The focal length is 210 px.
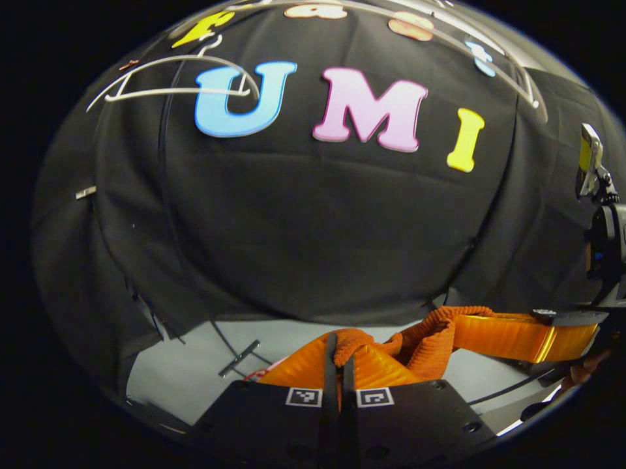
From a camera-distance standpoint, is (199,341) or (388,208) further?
(199,341)

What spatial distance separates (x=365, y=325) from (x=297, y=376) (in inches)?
42.73

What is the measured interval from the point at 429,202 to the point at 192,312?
4.178 ft

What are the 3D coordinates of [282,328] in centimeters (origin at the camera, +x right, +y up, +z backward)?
(-18.4, -59.5, -105.1)

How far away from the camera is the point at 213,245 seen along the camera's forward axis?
70.8 centimetres

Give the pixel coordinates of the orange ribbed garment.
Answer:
(428, 339)

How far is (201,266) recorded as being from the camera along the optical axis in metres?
0.762

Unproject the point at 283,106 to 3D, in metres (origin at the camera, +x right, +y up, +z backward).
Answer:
(-0.103, 0.435, -0.513)

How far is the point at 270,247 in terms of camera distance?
728 mm

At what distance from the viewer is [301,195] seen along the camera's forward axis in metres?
0.634

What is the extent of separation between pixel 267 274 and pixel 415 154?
0.743 meters

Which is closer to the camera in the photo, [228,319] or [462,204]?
[462,204]

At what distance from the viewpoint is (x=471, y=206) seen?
71.5cm

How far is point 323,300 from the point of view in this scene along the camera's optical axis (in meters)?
0.903

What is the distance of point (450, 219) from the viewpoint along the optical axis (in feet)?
2.413

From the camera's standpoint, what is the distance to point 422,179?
24.85 inches

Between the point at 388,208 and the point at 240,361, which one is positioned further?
the point at 240,361

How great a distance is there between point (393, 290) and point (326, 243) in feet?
1.543
